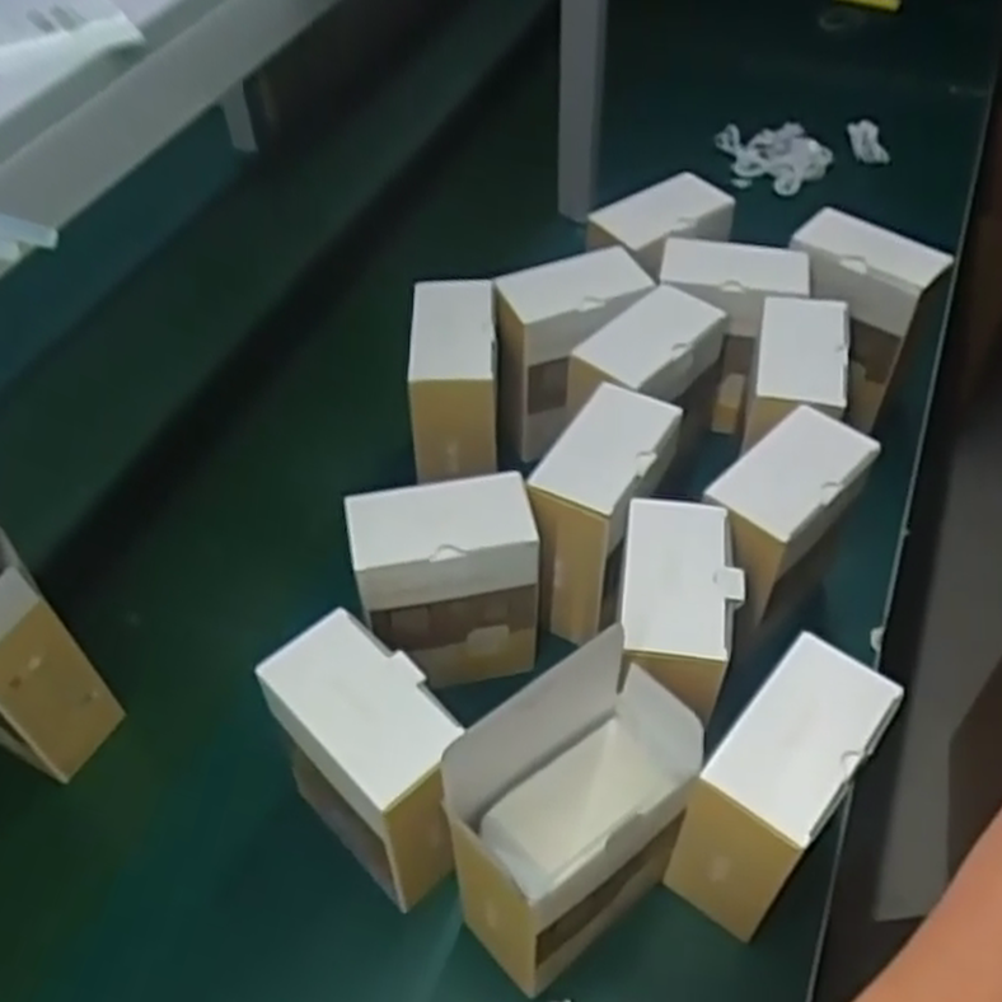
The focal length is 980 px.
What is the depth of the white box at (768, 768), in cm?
60.3
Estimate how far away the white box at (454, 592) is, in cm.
69.3
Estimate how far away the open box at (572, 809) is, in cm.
55.3
